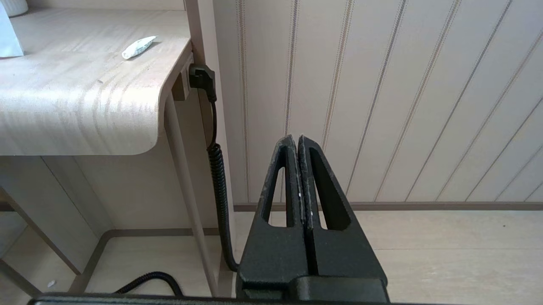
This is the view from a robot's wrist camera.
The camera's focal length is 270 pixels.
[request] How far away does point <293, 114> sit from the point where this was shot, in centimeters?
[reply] 74.5 cm
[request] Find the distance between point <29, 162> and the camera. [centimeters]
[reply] 64.0 cm
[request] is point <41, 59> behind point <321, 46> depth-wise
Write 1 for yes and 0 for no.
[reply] 0
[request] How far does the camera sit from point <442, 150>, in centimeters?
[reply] 83.0 cm
